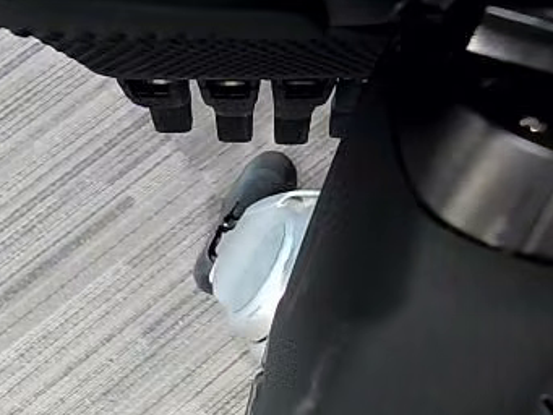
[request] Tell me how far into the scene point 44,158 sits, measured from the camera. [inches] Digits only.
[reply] 22
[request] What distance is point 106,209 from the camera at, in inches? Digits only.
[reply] 22
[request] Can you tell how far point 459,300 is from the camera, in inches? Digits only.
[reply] 2
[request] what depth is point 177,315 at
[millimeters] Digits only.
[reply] 571
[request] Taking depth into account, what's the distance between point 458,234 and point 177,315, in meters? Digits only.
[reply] 0.55
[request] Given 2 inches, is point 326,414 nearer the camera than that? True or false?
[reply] false
